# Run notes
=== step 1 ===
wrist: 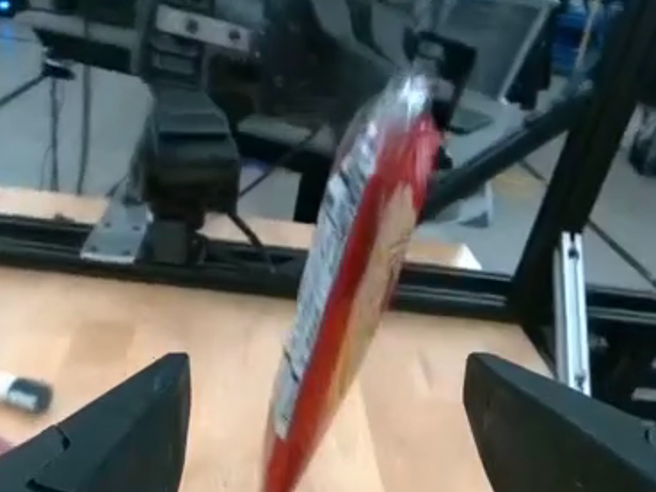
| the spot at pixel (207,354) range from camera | 46.3 cm |
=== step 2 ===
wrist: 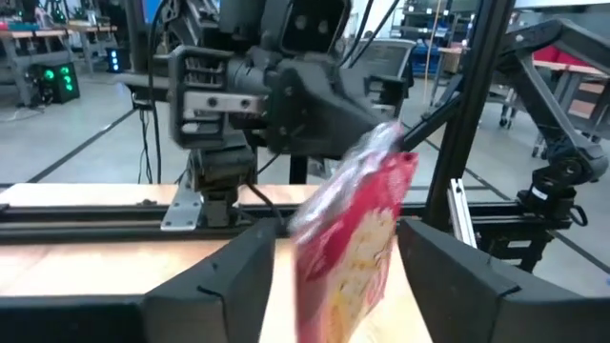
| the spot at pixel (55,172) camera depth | 227.1 cm |
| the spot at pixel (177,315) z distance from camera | 4.3 cm |
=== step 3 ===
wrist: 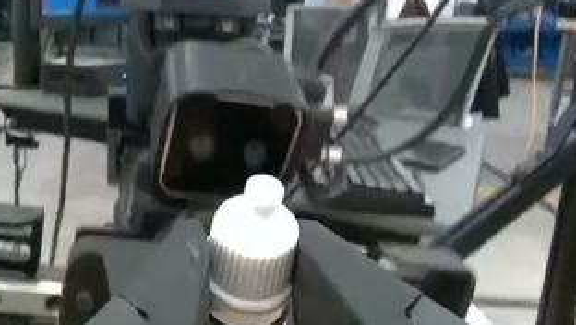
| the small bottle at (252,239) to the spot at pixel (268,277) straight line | 0.7 cm |
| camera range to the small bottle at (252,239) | 9.7 cm |
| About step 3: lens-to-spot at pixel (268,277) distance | 9.9 cm |
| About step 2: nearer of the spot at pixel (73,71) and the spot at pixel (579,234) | the spot at pixel (579,234) |
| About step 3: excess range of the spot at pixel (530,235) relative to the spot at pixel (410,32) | 192.5 cm |
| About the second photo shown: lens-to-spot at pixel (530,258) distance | 57.6 cm |
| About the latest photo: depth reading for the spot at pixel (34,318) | 20.0 cm |
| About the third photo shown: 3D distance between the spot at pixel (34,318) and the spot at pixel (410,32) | 137.5 cm |
